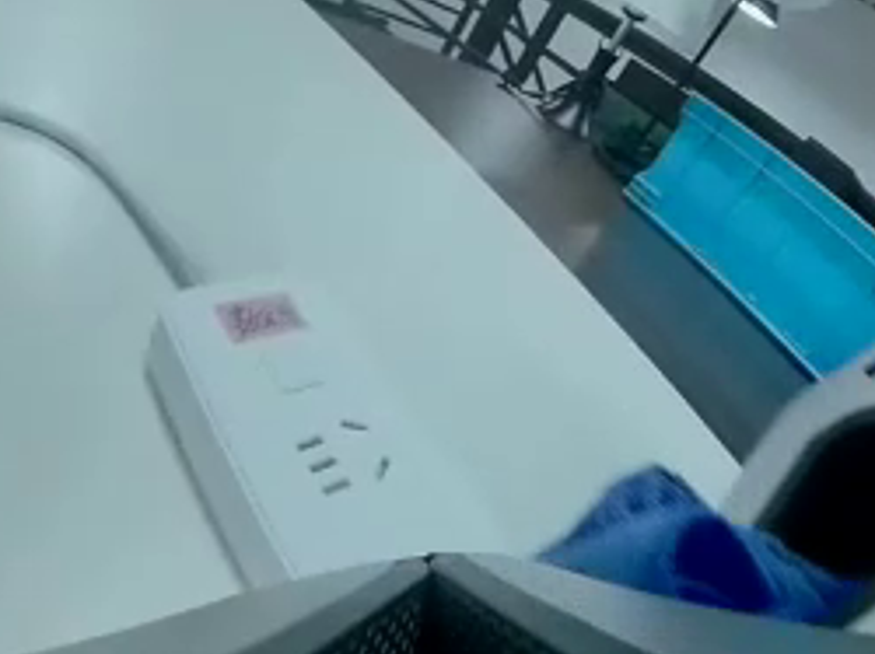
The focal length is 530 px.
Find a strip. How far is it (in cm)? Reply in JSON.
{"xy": [292, 428], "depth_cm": 12.8}
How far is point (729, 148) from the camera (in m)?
0.513
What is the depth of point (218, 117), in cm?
29.2
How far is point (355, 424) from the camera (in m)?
0.137
